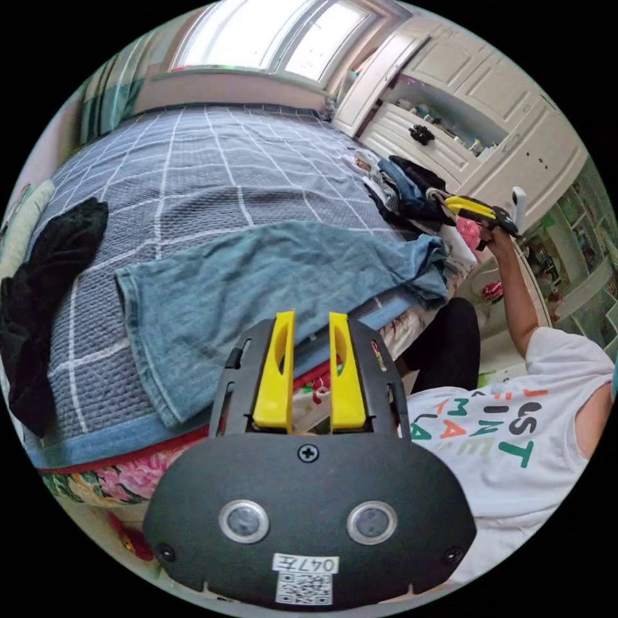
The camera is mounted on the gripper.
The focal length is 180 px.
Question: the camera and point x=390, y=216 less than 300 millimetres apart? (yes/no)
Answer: no

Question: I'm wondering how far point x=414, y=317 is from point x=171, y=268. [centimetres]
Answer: 55 centimetres

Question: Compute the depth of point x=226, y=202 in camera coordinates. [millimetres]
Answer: 341 millimetres

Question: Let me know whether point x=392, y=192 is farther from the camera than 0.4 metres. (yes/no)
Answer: yes

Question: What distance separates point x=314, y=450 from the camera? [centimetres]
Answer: 5 centimetres

